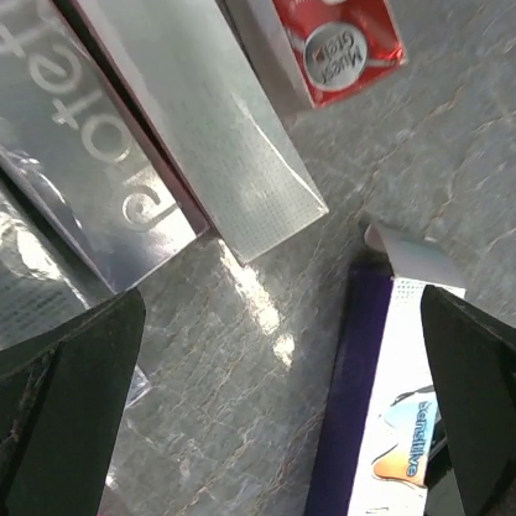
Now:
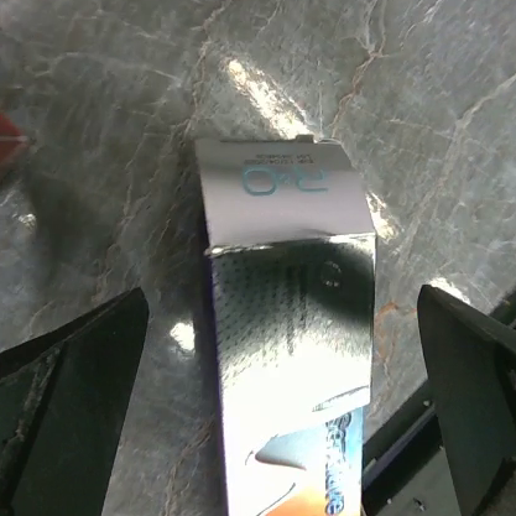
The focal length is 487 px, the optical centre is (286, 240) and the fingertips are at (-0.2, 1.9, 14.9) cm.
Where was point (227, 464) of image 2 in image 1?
[367, 414]
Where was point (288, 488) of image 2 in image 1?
[393, 446]
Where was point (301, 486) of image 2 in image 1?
[399, 448]
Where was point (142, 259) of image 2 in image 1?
[314, 285]
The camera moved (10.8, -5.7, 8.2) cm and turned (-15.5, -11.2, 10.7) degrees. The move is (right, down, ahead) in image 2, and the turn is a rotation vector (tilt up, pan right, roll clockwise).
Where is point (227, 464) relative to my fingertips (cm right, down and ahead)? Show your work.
In image 1: (367, 414)
Lens distortion: small
Without the rotation = (367, 414) rotated by (15.5, 11.2, -10.7) degrees = (482, 255)
Parallax in x = 482 - 227 = 255 px
Pixels from centre = 482 - 286 = 196 px
Depth = (focal length · move right - pixels from centre · move ahead) / parallax = (487 · 10.8 - 196 · 8.2) / 255 = (5259.6 - 1607.2) / 255 = 3652.4 / 255 = 14.3 cm
Right of the camera = (x - centre x) · depth / focal length = (227 - 286) · 14.3 / 487 = -1.7 cm
Down from the camera = (y - centre y) · depth / focal length = (464 - 240) · 14.3 / 487 = 6.6 cm
Offset = (right, down, depth) - fingertips = (-1.7, 6.6, 14.3) - (-0.2, 1.9, 14.9) = (-1.5, 4.7, -0.6) cm
Between the fingers? no
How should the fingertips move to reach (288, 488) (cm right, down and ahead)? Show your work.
In image 1: (393, 446)
Lens distortion: small
Without the rotation = (393, 446) rotated by (15.5, 11.2, -10.7) degrees = (512, 281)
Parallax in x = 512 - 288 = 224 px
Pixels from centre = 512 - 286 = 226 px
Depth = (focal length · move right - pixels from centre · move ahead) / parallax = (487 · 10.8 - 226 · 8.2) / 224 = (5259.6 - 1853.2) / 224 = 3406.4 / 224 = 15.2 cm
Right of the camera = (x - centre x) · depth / focal length = (288 - 286) · 15.2 / 487 = 0.1 cm
Down from the camera = (y - centre y) · depth / focal length = (488 - 240) · 15.2 / 487 = 7.7 cm
Offset = (right, down, depth) - fingertips = (0.1, 7.7, 15.2) - (-0.2, 1.9, 14.9) = (0.3, 5.8, 0.3) cm
Between the fingers? no
